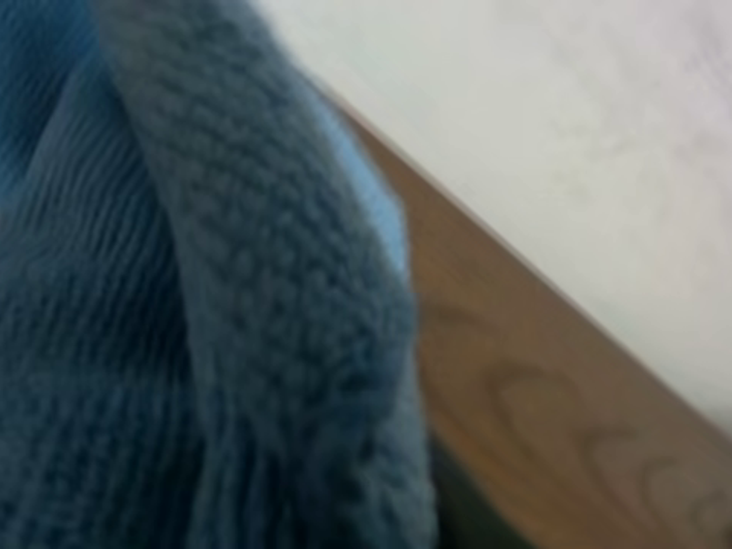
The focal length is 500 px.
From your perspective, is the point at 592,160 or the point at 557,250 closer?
the point at 592,160

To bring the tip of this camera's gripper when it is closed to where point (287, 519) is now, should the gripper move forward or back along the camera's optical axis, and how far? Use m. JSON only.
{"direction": "back", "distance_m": 0.043}

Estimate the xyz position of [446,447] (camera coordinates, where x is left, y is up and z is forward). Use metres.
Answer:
(-0.043, -0.093, 0.267)

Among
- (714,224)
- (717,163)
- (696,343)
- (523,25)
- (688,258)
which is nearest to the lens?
(523,25)

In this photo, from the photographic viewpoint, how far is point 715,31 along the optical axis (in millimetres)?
238

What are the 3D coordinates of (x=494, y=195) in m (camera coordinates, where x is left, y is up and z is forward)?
(-0.089, 0.054, 0.346)

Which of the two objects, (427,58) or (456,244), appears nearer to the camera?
(427,58)

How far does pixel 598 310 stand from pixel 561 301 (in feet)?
0.185

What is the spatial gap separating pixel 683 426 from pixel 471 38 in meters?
0.440

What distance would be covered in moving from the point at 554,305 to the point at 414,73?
7.97 inches

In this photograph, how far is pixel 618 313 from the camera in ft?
1.402

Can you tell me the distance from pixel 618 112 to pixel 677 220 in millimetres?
103

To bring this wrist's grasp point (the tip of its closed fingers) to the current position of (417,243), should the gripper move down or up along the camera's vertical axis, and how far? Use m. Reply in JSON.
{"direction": "up", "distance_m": 0.052}

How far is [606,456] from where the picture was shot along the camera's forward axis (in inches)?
14.89

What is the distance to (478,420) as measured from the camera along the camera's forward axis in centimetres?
29.0

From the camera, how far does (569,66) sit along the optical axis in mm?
263

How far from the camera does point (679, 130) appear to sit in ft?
0.928

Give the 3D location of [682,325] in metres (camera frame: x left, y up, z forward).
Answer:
(-0.267, -0.043, 0.427)

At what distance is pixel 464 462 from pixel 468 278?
109mm

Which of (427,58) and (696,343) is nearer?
(427,58)

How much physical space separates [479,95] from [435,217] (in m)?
0.074

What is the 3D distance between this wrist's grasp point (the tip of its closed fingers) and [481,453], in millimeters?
213

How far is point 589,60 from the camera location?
259 mm

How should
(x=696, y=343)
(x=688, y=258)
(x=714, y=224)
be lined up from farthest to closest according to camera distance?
(x=696, y=343) → (x=688, y=258) → (x=714, y=224)

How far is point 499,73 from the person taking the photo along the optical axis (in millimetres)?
273

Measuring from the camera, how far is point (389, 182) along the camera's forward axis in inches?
11.19

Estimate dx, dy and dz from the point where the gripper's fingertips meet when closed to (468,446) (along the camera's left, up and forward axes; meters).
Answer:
(-0.062, -0.063, 0.185)
